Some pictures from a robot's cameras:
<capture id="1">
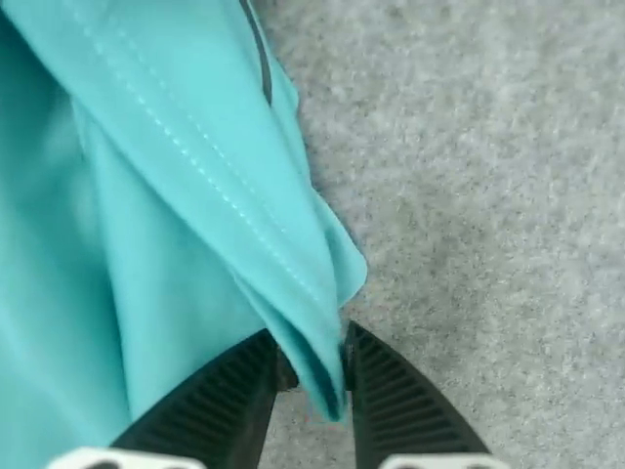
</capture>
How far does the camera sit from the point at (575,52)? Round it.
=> 16 cm
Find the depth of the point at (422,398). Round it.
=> 9 cm
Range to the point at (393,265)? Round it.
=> 17 cm
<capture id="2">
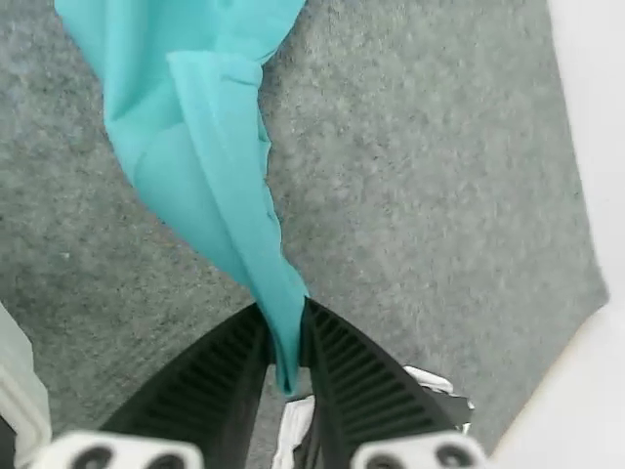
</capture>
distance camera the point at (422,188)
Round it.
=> 37 cm
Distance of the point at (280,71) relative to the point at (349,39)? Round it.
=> 6 cm
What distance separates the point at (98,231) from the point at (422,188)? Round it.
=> 25 cm
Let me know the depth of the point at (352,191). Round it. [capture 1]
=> 15 cm
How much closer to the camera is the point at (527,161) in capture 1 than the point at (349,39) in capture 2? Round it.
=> 13 cm
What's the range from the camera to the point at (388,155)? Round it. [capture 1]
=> 15 cm
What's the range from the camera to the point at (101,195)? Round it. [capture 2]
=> 23 cm
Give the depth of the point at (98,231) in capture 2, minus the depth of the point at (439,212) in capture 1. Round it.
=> 7 cm
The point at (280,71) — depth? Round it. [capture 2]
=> 28 cm
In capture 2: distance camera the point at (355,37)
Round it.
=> 31 cm
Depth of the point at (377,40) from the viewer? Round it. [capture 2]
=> 32 cm
